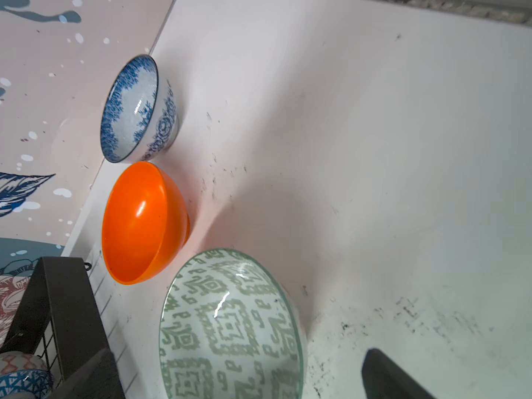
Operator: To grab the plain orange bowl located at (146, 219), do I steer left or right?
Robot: left
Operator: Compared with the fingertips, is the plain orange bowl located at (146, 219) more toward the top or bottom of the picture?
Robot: top
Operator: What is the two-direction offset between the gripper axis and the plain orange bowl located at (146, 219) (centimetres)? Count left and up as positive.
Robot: (+10.9, -4.0)
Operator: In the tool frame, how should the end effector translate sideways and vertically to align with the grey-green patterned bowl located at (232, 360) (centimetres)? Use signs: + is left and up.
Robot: (+0.7, -10.1)
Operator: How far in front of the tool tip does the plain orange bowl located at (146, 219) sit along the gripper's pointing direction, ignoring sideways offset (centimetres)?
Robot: 19.3
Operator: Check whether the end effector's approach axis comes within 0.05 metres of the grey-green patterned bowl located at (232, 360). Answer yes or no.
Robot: no
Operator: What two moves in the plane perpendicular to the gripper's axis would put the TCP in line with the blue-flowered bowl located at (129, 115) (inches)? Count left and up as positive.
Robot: (+5.9, +2.2)
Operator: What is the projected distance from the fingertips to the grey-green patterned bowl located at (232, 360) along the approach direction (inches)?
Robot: 2.9
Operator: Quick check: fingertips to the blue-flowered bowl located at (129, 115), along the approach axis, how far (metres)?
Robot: 0.292
